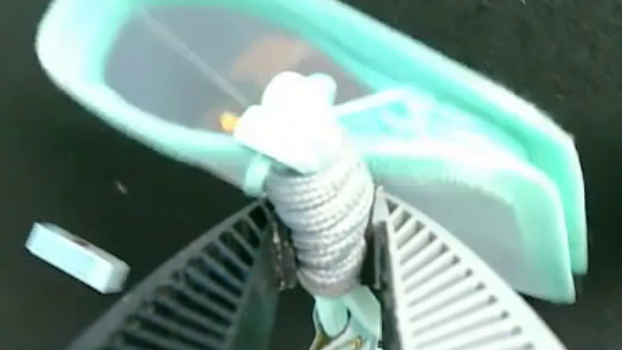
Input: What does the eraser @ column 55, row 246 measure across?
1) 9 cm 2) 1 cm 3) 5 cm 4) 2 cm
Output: 4) 2 cm
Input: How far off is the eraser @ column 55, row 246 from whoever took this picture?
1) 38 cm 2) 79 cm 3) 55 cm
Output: 1) 38 cm
